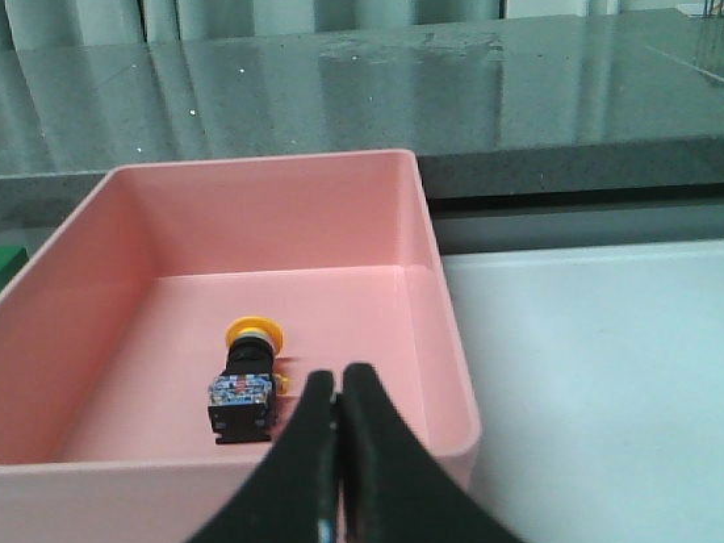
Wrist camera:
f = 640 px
Operator: Which one is closer up, the spot at pixel 701,443 or the spot at pixel 430,143? Reply in plain English.
Robot: The spot at pixel 701,443 is closer.
Operator: Which is closer: the button seen at 247,385, the spot at pixel 95,34? Reply in plain English.
Robot: The button seen at 247,385, by the look of it.
Operator: Determine whether the spot at pixel 214,368 is located at a distance greater than 600mm from the camera. (yes/no)
Robot: No
Operator: Which has the lower depth value, the spot at pixel 421,381 or the spot at pixel 616,243? Reply in plain English.
Robot: The nearer one is the spot at pixel 421,381.
Operator: distance from camera to the spot at pixel 553,295? A rough figure will do. Reply in plain English.
Robot: It's about 492mm away.
Operator: dist the button seen at 247,385 to the spot at pixel 214,368? A rough figure will do. Reply in plain English.
Robot: Close to 71mm.
